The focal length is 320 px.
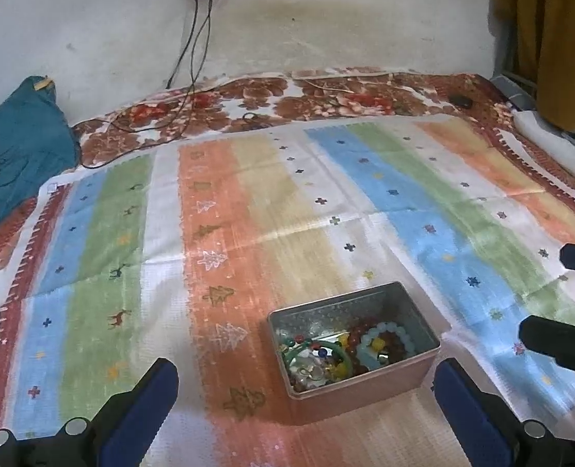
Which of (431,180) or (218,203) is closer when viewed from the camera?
(218,203)

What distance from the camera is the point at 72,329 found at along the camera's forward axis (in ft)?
1.123

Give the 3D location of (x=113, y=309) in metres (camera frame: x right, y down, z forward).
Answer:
(-0.233, 0.094, 0.369)

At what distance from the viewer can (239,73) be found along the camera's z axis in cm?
99.0

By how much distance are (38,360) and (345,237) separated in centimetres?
47.5

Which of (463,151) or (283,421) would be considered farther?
(463,151)

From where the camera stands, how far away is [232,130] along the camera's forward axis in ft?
2.665

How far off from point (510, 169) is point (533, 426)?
84.2 cm

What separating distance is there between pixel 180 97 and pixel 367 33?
69.2 cm

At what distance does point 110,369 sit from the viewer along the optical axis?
0.981ft

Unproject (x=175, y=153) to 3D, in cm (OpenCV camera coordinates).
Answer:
(-26.5, -19.5, 70.7)

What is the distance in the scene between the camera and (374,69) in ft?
3.476

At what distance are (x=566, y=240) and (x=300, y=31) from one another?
990mm

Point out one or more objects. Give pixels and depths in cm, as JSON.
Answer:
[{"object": "striped cloth", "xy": [223, 223], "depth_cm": 50.0}]

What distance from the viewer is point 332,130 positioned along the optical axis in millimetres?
795

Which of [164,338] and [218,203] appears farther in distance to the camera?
[218,203]

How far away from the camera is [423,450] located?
218 millimetres

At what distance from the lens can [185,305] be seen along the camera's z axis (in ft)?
1.227
